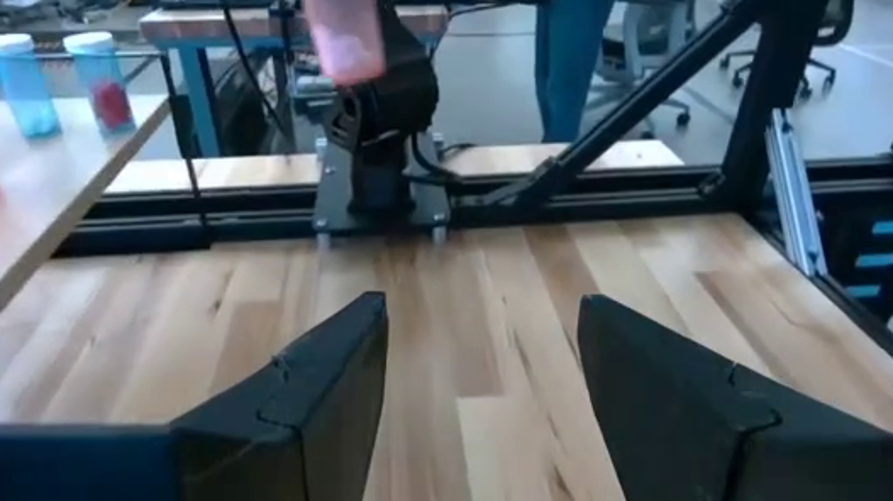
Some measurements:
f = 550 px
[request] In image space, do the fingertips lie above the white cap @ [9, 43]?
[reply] no
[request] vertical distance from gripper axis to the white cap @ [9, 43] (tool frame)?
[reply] up: 4.6 cm
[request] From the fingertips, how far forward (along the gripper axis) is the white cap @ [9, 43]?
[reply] 24.6 cm
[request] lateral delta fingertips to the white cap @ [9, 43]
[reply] left: 27.2 cm
